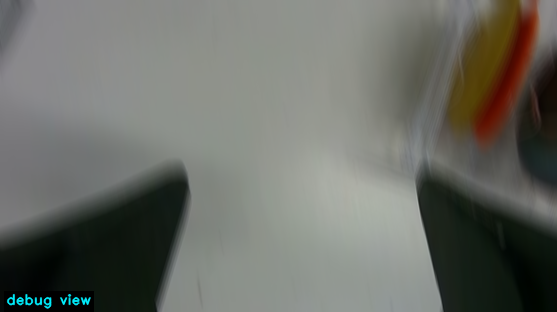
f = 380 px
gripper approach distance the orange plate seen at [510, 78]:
0.163 m
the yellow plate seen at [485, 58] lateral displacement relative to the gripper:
right 0.155 m
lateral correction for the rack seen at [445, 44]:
right
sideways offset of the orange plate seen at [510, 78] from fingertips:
right 0.174 m
